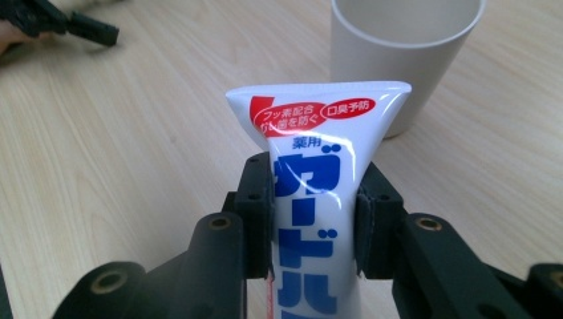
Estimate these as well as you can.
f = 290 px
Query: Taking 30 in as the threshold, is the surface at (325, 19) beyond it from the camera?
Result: No.
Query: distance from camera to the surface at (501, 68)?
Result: 9.4 in.
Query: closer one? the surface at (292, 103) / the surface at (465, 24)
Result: The surface at (292, 103).
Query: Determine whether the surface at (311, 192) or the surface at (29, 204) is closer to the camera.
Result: The surface at (311, 192).
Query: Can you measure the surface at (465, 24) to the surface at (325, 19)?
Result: 6.4 in.
